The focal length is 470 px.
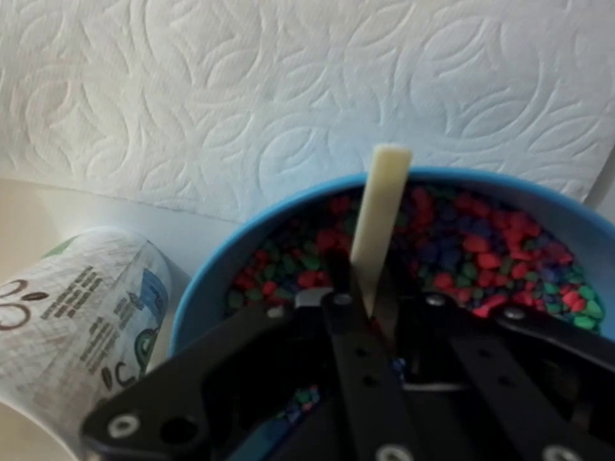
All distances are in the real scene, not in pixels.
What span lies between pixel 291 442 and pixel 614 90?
0.586ft

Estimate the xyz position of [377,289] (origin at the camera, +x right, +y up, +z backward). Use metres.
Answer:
(0.023, -0.020, -0.160)

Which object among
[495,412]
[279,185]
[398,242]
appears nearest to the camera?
[495,412]

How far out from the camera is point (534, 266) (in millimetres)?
180

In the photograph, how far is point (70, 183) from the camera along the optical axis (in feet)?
0.679

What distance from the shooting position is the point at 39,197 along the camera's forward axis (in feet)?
0.699

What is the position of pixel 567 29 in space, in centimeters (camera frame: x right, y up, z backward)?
(9.3, 7.2, -17.7)

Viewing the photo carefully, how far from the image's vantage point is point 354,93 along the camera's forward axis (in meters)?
0.188

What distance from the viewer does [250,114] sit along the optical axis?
0.631 ft

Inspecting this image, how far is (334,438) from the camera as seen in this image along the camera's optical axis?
83 millimetres

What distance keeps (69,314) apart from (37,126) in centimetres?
9.0

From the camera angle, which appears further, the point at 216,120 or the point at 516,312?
the point at 216,120

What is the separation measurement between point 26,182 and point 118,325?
0.092 m

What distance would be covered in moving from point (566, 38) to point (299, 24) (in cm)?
9.7

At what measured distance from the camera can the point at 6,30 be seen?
0.584 ft

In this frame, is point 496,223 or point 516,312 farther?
point 496,223

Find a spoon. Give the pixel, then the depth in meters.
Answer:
(378, 221), 0.146 meters

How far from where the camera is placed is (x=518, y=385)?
9.0 centimetres
